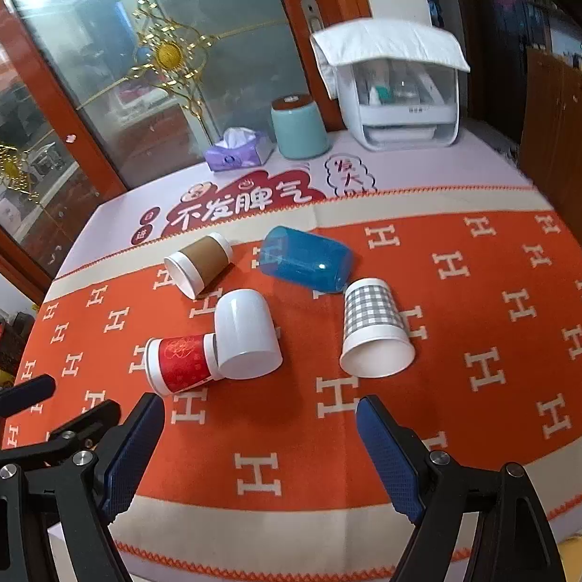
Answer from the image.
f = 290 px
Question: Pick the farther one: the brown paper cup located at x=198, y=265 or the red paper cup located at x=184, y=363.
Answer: The brown paper cup

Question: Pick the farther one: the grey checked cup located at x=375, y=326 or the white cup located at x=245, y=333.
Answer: The white cup

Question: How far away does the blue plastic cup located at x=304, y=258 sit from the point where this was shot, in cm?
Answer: 34.0 centimeters

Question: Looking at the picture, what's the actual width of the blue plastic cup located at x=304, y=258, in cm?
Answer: 6.8 centimeters

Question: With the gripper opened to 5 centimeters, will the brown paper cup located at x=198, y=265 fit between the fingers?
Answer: Nope

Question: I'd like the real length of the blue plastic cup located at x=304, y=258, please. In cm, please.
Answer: 11.7 centimeters

